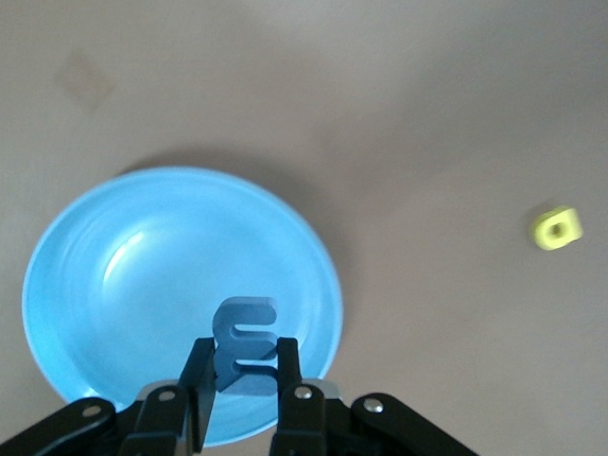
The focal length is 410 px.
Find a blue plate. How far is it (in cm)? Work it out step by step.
Location: (133, 270)
Edge pixels: (23, 307), (329, 258)
Size in the image = √((329 − 23)² + (307 − 258)²) = 310 px
True size ≈ 18.9 cm
Distance = focal length × true size / size in the image = 410 × 18.9 / 310 = 25.0 cm
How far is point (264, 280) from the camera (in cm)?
27.1
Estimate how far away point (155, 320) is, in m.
0.279
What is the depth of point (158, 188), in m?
0.245
